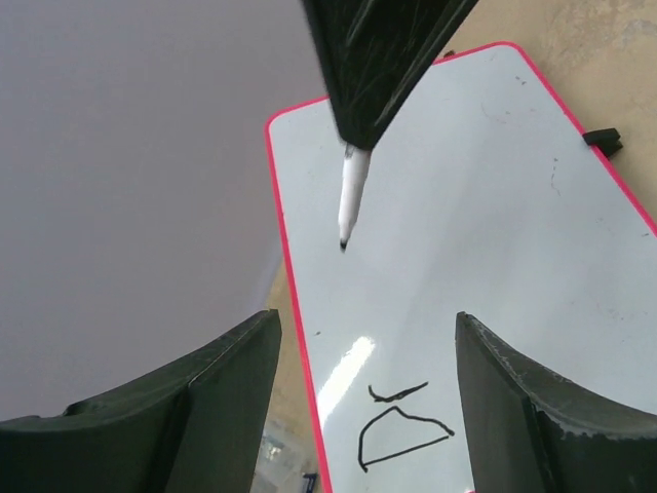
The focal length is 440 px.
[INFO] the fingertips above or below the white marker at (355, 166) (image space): below
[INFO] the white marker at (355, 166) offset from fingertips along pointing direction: 5 cm
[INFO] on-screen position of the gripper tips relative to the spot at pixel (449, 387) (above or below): above
